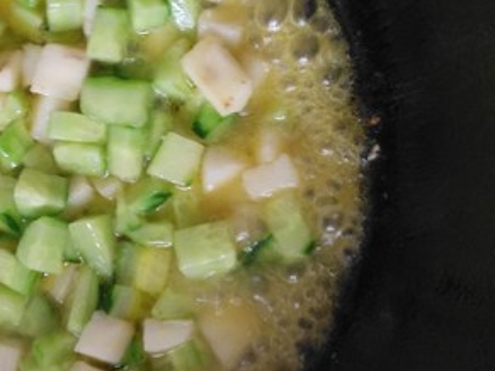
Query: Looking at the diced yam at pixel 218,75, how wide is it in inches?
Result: 0.6 inches
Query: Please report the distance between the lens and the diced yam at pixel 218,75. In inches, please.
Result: 16.9 inches
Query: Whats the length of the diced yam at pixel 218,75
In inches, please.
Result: 0.9 inches
